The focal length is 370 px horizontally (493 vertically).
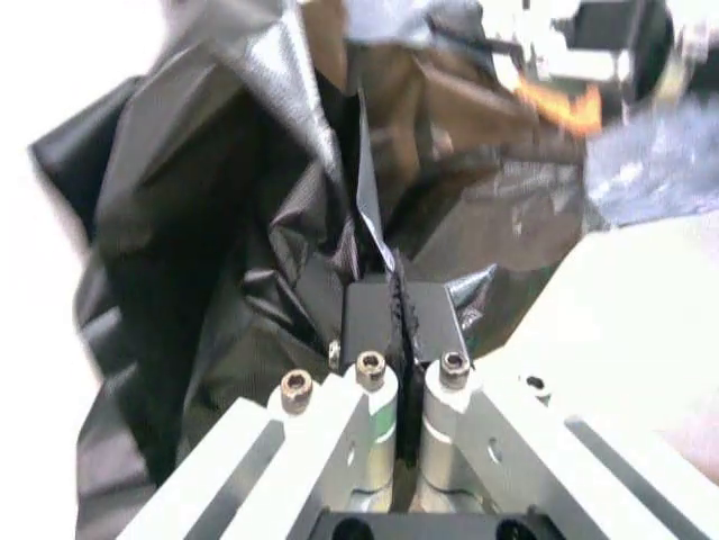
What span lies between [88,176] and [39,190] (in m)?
0.022

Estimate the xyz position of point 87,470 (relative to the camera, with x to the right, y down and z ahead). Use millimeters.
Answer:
(-147, 81, 197)

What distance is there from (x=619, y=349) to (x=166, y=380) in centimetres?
63.5

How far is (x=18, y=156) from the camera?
181mm

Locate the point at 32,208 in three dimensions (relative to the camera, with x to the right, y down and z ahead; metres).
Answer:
(-0.166, -0.024, 0.184)

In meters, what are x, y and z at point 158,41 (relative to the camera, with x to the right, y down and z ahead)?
(-0.134, -0.117, 0.245)

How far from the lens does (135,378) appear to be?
0.614 ft

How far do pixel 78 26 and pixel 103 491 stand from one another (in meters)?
0.195

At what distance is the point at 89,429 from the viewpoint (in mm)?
200

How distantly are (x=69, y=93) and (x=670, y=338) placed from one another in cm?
71.3

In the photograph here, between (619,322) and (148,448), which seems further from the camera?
(619,322)

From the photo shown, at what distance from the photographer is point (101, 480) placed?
0.196 meters

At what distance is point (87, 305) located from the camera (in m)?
0.187

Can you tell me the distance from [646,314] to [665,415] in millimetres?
132

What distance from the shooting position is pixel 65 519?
190 millimetres

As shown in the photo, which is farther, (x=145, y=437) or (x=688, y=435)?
(x=688, y=435)

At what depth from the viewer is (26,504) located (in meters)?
0.178

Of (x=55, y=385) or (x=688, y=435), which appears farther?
(x=688, y=435)

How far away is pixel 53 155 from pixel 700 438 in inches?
31.37

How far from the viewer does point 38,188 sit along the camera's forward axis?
0.187 metres

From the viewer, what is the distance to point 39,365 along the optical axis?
18.4 centimetres
